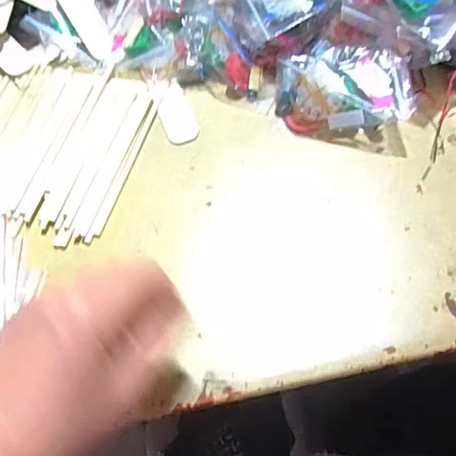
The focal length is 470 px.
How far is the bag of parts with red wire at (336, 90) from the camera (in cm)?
39.8
